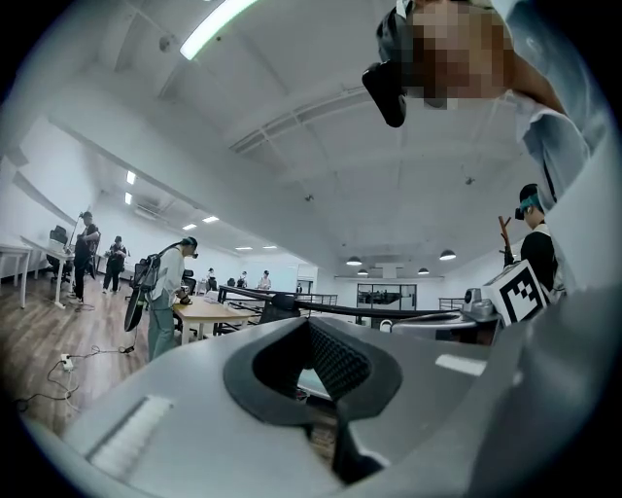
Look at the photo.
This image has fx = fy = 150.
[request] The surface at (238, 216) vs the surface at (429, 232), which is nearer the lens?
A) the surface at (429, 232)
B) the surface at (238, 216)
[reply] B
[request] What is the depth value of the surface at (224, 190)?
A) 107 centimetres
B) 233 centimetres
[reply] B
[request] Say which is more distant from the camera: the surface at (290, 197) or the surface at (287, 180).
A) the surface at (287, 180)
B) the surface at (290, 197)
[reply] B
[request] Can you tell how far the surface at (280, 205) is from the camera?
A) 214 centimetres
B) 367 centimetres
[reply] B
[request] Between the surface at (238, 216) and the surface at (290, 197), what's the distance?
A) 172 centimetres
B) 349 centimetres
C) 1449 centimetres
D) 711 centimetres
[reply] A
